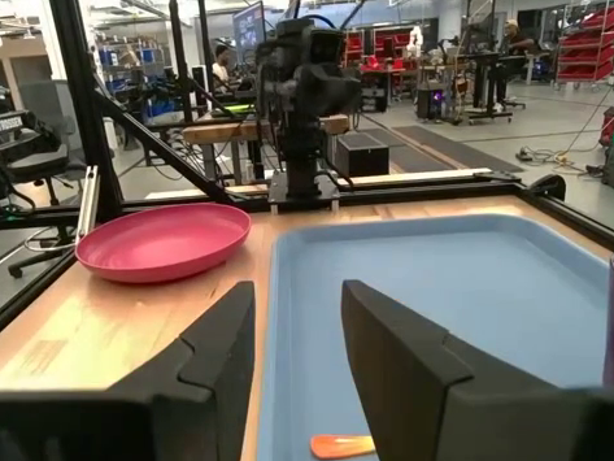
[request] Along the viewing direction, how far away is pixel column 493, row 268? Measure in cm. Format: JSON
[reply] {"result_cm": 50.4}
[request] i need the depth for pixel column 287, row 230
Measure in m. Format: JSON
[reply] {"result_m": 0.583}
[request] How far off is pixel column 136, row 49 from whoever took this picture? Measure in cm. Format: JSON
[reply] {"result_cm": 447.7}
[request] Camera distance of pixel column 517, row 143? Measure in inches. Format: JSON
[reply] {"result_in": 163.6}
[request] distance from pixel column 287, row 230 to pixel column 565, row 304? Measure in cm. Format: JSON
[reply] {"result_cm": 32.4}
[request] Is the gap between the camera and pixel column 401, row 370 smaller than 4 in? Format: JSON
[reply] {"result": true}
